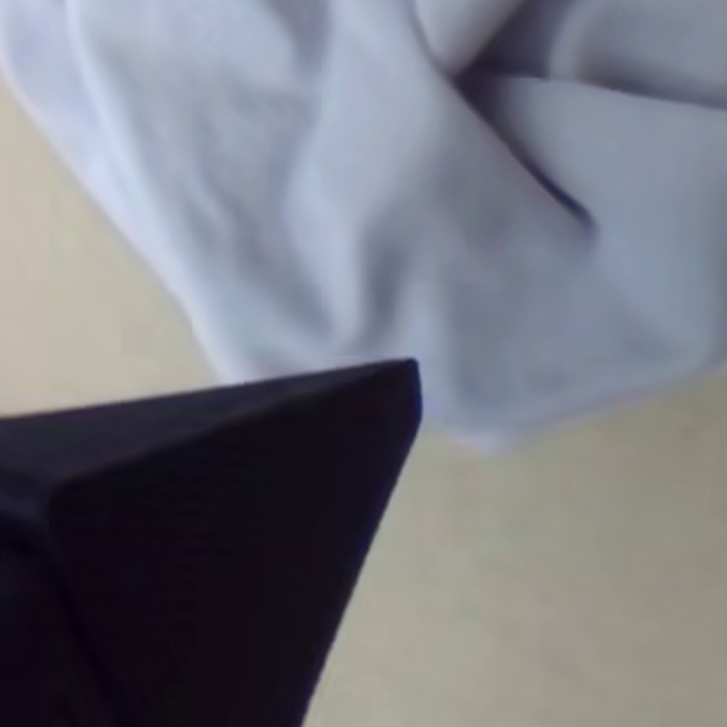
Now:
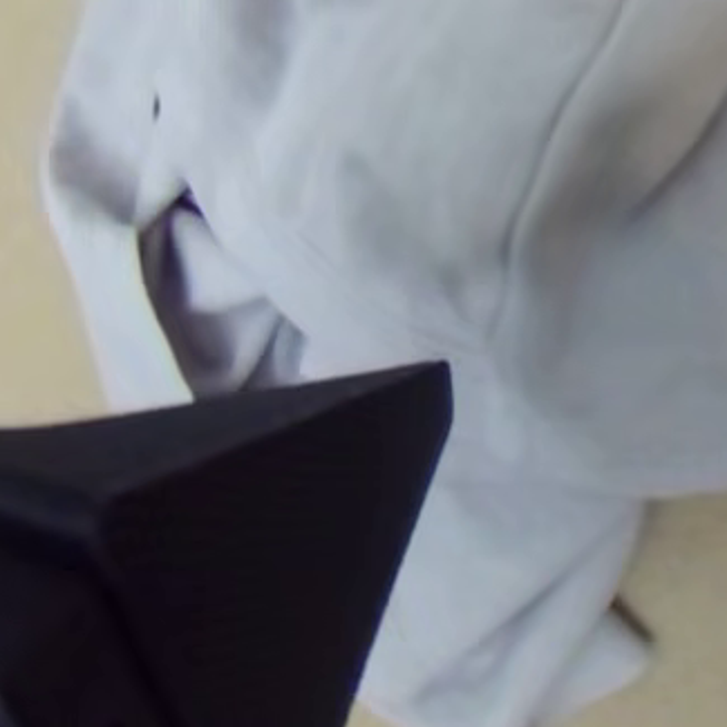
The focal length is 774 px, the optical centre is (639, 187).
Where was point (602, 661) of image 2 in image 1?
hidden
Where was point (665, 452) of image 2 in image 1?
hidden
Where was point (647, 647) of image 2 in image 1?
hidden
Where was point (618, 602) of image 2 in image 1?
hidden
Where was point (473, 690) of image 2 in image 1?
hidden
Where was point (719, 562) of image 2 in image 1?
hidden
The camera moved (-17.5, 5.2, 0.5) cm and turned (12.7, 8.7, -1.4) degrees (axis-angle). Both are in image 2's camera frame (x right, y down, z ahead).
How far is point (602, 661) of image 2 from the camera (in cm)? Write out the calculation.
Same point in image 1: hidden, so can't triangulate
Estimated depth ≈ 17.0 cm
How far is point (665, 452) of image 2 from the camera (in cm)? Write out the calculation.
Same point in image 1: hidden, so can't triangulate
Estimated depth ≈ 13.8 cm
